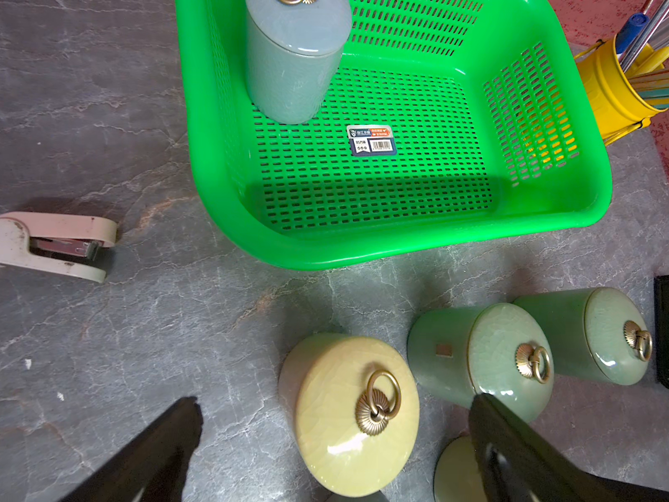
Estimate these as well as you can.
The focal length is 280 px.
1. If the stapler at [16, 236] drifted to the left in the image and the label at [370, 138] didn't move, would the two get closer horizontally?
No.
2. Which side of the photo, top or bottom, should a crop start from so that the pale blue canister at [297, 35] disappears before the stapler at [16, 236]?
Top.
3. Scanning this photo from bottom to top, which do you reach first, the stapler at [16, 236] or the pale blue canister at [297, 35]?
The stapler.
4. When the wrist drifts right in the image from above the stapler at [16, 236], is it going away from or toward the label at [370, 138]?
Toward.
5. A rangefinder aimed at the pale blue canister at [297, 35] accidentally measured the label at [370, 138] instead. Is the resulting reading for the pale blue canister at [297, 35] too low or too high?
Too high.
